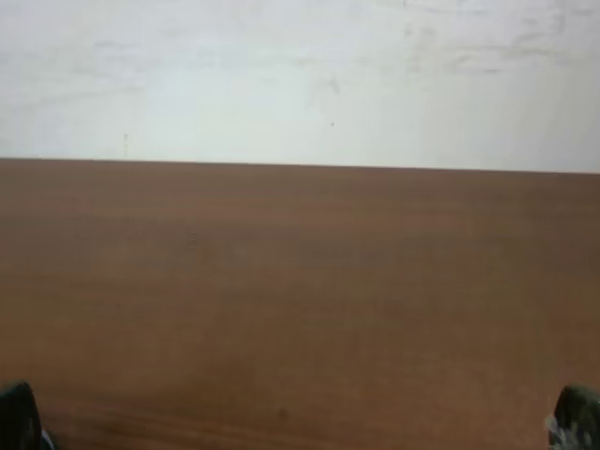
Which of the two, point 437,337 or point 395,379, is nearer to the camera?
point 395,379

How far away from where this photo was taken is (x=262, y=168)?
0.642 m

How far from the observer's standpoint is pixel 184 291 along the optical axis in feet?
1.407

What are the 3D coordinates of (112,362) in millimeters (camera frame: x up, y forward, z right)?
(-95, 359, -130)

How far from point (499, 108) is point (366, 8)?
17.9 centimetres

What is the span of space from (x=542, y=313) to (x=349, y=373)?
157 millimetres

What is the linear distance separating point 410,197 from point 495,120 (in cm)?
13.2

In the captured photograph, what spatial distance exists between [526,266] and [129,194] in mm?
423

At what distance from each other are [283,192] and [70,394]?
0.317m

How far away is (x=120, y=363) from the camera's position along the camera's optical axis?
1.171ft

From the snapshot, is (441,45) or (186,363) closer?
(186,363)

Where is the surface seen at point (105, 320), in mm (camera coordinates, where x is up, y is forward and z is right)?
(-73, 399, -149)

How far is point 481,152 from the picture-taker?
59.9 cm

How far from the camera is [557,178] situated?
1.931ft

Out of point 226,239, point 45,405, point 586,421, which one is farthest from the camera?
point 226,239

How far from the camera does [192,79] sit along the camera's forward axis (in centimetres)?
61.4

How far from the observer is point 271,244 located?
488 mm

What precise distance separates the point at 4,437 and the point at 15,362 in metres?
0.324

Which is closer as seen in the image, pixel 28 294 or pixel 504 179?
pixel 28 294

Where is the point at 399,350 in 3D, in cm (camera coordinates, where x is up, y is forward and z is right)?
(-8.6, 35.8, 6.8)

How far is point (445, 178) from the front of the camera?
23.48 inches

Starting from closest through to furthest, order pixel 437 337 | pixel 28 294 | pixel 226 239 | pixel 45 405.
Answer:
pixel 45 405, pixel 437 337, pixel 28 294, pixel 226 239

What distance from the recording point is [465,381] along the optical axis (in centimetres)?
33.2
